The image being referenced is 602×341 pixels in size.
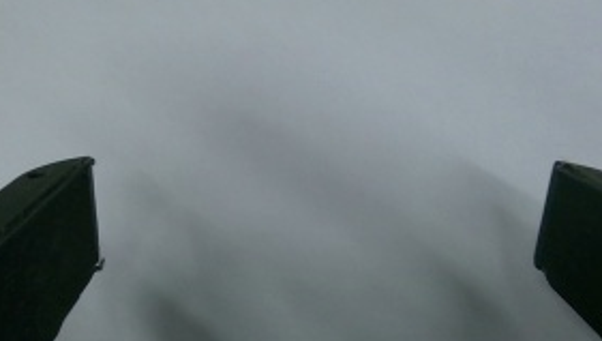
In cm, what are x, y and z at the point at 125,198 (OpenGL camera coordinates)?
(-4.7, -0.7, -12.3)

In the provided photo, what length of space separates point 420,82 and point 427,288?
0.062m

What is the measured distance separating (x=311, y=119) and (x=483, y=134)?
0.050 m

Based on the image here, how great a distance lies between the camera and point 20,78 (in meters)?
0.138

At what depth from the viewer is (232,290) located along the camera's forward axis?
0.115 m

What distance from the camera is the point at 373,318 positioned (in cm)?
11.5

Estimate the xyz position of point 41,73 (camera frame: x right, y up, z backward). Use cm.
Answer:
(-8.2, 3.0, -13.9)

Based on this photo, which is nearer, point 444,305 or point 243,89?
point 444,305

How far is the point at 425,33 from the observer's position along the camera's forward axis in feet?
0.500

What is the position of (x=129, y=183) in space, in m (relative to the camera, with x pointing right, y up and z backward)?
(-0.047, -0.003, -0.125)

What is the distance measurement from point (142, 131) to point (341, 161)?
5.8 cm

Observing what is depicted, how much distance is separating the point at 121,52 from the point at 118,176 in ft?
0.146

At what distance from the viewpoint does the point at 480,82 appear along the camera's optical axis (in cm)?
14.5

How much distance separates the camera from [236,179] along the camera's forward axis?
129mm

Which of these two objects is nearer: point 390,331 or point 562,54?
point 390,331

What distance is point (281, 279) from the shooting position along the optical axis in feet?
0.381

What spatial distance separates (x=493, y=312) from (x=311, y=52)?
0.292ft

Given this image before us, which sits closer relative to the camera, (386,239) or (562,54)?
(386,239)

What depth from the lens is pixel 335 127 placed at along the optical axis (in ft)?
0.450

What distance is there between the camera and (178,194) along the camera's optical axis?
125 mm

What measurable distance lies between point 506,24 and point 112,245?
139 millimetres
